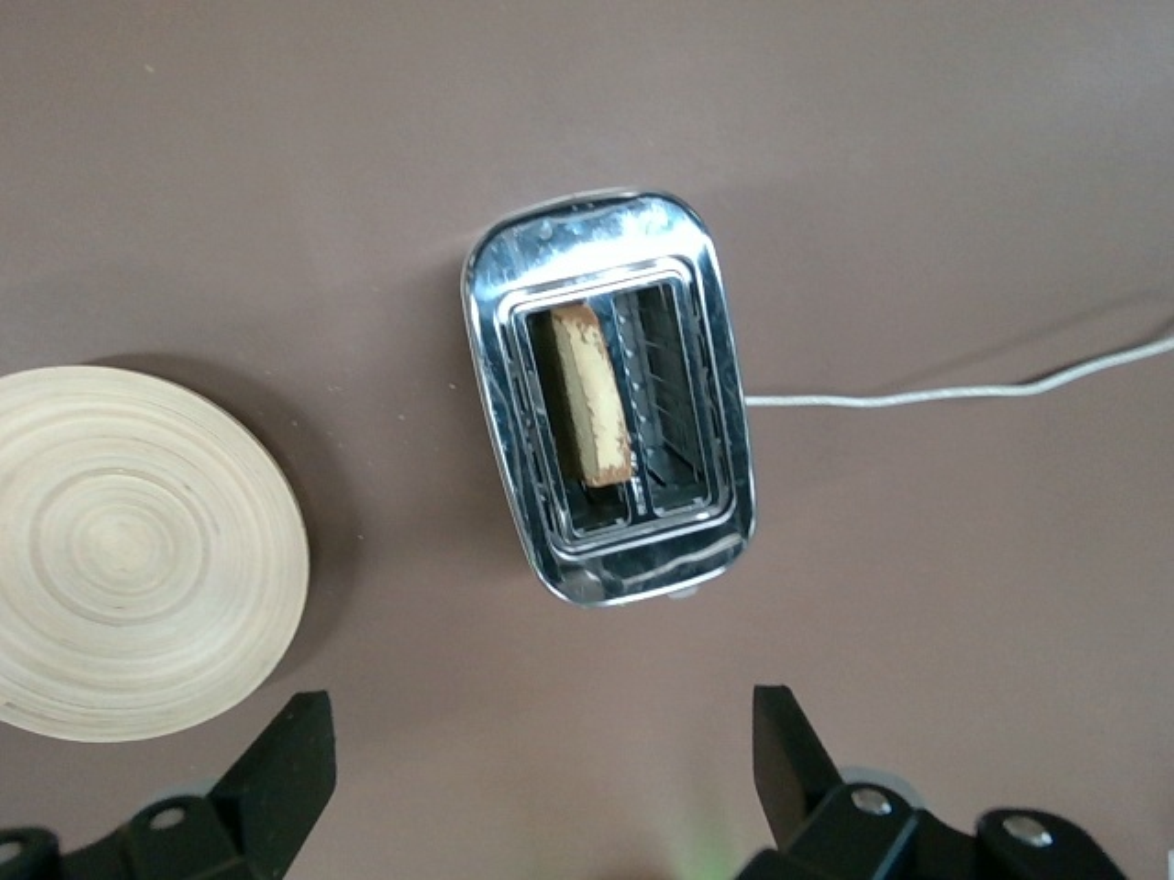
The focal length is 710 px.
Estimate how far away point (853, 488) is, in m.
0.66
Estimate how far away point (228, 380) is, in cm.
56.2
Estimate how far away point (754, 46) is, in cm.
56.3
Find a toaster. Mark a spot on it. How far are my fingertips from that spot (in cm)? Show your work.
Where the fingertips would meet: pixel (545, 701), depth ≈ 16.4 cm
Toaster: pixel (609, 241), depth ≈ 40.2 cm
Forward = object depth − fingertip depth = 40.2 − 16.4 = 23.8 cm
Right of the fingertips ≈ 2.1 cm
Down from the fingertips ≈ -17.4 cm
Straight-line distance = √(forward² + right² + down²) = √(23.8² + 2.1² + (-17.4)²) = 29.6 cm
